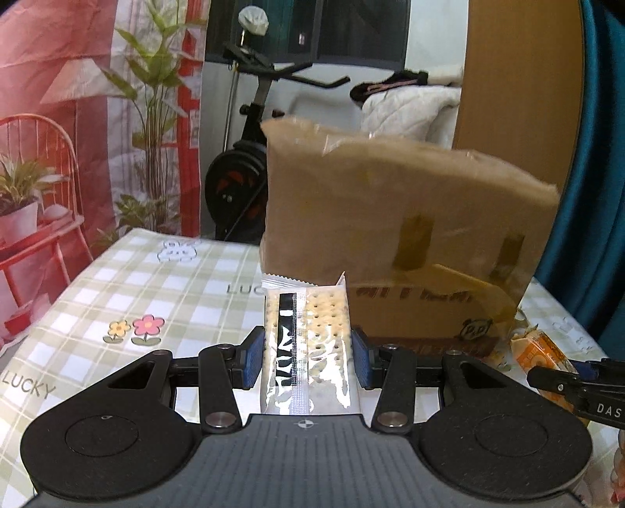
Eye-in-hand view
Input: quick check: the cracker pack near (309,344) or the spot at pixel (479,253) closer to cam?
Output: The cracker pack near (309,344).
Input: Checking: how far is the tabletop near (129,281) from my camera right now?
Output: 15 inches.
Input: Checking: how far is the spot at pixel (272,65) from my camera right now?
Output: 43 inches.
